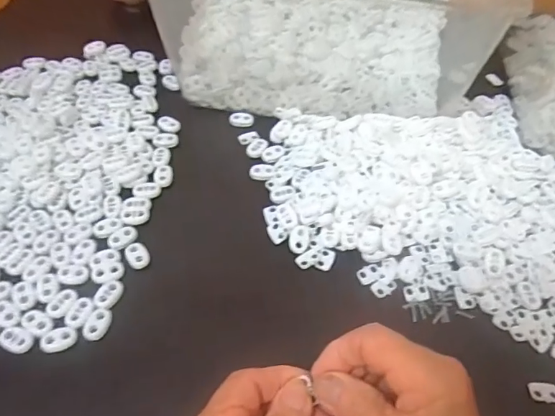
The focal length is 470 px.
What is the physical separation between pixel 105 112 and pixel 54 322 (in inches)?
8.42

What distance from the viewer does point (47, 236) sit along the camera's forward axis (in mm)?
359

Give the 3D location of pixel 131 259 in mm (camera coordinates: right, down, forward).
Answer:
(-110, 38, 349)

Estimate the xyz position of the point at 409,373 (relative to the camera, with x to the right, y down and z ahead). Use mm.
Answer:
(62, 78, 219)

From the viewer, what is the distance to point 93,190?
0.386 meters

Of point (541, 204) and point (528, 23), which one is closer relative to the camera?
point (541, 204)

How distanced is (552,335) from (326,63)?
31.6 cm

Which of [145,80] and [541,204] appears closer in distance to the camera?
[541,204]

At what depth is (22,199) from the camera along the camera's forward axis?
1.236 feet

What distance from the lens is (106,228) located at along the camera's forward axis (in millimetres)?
366

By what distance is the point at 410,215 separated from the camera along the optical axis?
0.374 meters

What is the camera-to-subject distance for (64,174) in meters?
0.393

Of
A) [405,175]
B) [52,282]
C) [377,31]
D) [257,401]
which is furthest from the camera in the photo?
[377,31]

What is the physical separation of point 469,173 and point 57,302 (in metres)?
0.342

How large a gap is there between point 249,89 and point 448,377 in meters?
0.326

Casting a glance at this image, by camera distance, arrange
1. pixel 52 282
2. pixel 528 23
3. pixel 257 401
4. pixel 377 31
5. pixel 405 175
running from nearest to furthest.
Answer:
pixel 257 401 < pixel 52 282 < pixel 405 175 < pixel 377 31 < pixel 528 23

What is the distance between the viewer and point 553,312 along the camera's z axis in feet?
1.112

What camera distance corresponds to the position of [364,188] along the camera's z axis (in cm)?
37.8

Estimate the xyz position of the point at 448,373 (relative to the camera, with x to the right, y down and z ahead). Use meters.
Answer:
(0.079, 0.076, 0.214)

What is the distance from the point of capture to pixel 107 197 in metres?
0.385

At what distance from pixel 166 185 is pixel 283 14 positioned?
227mm

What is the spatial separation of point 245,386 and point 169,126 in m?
0.276

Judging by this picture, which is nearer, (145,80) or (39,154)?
(39,154)
